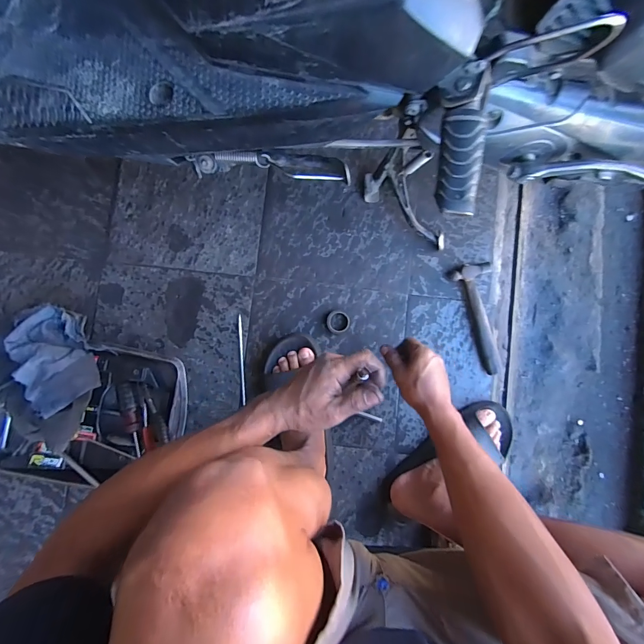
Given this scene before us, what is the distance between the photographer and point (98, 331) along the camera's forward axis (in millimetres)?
656

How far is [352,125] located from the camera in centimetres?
29.8

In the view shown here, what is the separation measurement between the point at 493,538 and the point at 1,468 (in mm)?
765

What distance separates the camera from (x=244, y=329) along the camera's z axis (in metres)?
0.647

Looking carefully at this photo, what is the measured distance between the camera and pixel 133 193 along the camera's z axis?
0.662m

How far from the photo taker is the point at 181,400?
0.605 meters

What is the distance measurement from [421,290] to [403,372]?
219 millimetres

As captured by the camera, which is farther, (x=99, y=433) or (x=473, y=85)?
(x=99, y=433)

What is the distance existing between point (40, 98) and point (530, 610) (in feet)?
2.251

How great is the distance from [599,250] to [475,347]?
347 mm

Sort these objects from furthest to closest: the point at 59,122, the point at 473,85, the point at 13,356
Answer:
1. the point at 13,356
2. the point at 59,122
3. the point at 473,85

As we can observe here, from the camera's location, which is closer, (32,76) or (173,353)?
(32,76)

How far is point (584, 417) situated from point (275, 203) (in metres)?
0.766

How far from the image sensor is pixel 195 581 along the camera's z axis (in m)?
0.178

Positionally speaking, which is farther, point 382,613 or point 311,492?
point 382,613

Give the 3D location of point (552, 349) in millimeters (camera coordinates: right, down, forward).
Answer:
(466, 53, 665)

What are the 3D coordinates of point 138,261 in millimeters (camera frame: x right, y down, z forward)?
(-357, -121, 660)

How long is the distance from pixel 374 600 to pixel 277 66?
21.60 inches

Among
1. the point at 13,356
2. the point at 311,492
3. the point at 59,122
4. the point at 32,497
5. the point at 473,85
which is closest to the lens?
the point at 473,85

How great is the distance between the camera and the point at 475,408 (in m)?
0.627

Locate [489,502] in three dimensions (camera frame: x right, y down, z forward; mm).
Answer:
(175, 187, 355)

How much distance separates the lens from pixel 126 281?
2.163 feet

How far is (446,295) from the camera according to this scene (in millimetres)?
640
